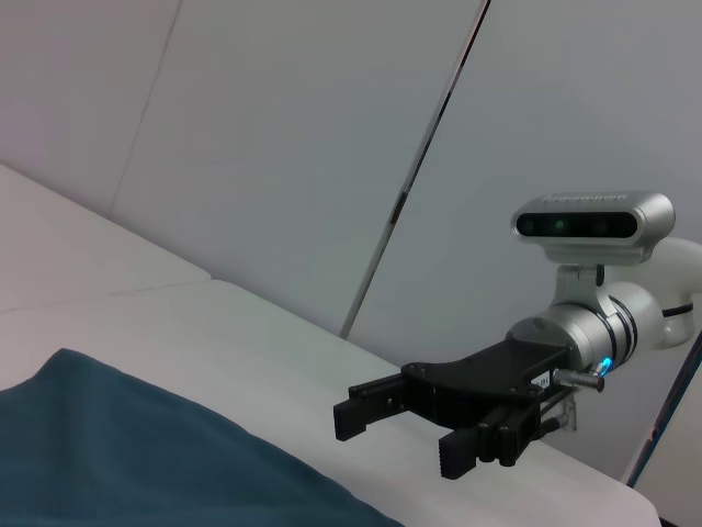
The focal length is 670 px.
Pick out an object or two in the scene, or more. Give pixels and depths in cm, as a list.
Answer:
- shirt (122, 462): 41.1 cm

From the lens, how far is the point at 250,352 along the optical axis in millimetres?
676

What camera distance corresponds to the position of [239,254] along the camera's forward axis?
2.909 feet

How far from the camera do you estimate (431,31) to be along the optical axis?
765mm

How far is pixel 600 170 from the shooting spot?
72.3 cm

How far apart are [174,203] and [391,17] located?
37.3 centimetres

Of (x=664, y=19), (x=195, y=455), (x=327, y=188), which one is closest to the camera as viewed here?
(x=195, y=455)

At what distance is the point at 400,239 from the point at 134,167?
1.282ft

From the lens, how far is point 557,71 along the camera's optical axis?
0.725 metres

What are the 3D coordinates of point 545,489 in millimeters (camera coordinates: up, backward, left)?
(-212, -643, -193)

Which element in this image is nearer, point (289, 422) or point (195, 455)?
point (195, 455)

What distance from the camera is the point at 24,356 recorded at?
0.492 meters

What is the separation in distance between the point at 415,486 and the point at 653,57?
494 mm

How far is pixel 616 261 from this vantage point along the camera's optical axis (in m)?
0.406

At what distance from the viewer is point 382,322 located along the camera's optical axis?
2.727ft

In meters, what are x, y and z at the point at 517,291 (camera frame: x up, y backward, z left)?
(-0.028, -0.769, -0.199)

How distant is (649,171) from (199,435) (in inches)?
20.97
